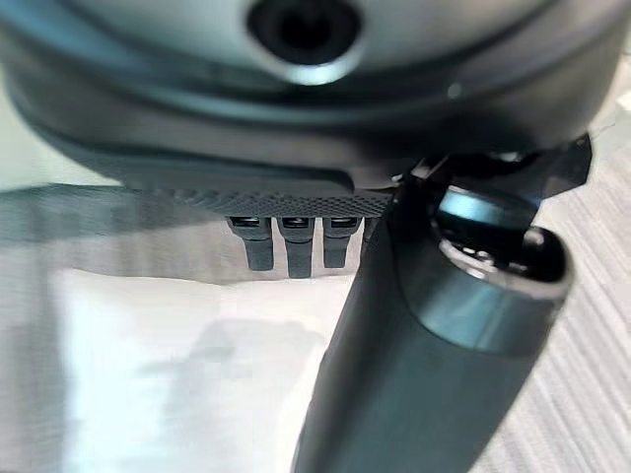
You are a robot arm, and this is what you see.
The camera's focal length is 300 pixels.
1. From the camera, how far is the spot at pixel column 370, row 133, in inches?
The depth is 2.2 in.
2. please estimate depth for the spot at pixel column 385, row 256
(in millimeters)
Maybe 74 mm.
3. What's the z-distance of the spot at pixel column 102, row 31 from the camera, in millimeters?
Looks like 42 mm.
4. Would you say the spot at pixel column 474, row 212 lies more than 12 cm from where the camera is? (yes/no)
No
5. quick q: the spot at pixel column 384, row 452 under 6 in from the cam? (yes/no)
Yes
